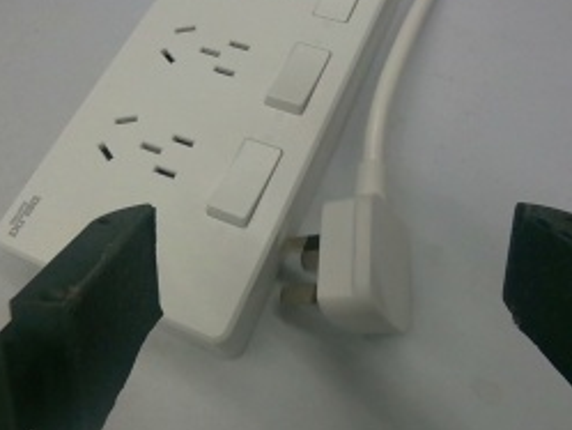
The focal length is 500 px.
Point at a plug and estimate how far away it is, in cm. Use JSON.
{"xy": [359, 293], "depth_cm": 13.0}
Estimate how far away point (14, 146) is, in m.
0.20
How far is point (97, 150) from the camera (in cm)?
16.9
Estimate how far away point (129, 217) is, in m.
0.09
